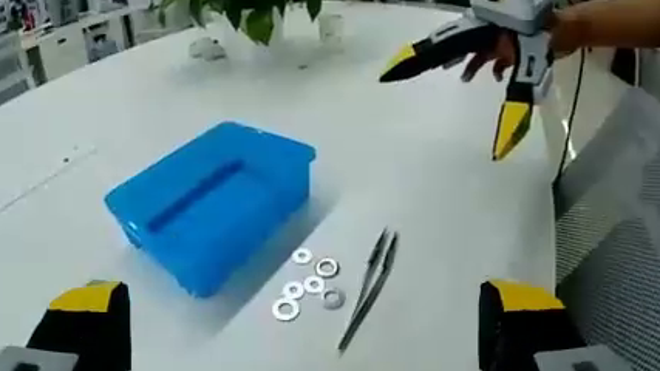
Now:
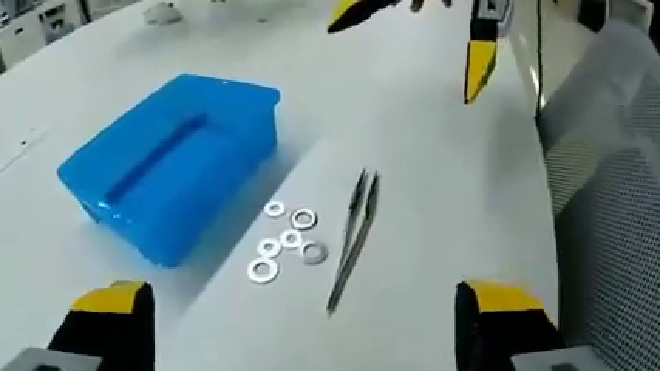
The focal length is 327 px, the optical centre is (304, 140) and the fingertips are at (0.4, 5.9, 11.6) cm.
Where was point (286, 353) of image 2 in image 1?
out of view
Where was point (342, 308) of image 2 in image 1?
[353, 348]
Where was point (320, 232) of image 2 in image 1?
[340, 281]
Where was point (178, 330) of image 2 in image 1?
[204, 354]
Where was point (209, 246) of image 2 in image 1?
[240, 283]
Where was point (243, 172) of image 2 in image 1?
[275, 220]
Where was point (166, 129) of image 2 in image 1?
[207, 169]
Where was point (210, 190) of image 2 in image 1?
[245, 233]
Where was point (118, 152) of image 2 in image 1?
[162, 186]
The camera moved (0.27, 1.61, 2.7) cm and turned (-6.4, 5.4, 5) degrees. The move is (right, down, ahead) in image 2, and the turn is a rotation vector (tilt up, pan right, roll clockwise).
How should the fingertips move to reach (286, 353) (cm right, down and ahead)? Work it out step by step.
Same point in image 1: out of view, so can't triangulate
Estimated depth ≈ 15.2 cm
Right of the camera ≈ -1.0 cm
Down from the camera ≈ 11.7 cm
From the fingertips = (right, down, depth) − fingertips = (-1.0, 11.7, 15.2) − (0.4, 5.9, 11.6) = (-1.4, 5.8, 3.6) cm
Is that point where the fingertips would close? no
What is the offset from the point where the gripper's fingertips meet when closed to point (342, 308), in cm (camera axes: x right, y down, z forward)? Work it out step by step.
Same point in image 1: (353, 348)
Lens distortion: too large to triangulate
Estimated depth ≈ 17.3 cm
Right of the camera ≈ 2.3 cm
Down from the camera ≈ 9.9 cm
From the fingertips = (right, down, depth) − fingertips = (2.3, 9.9, 17.3) − (0.4, 5.9, 11.6) = (1.9, 4.0, 5.7) cm
Is that point where the fingertips would close? no
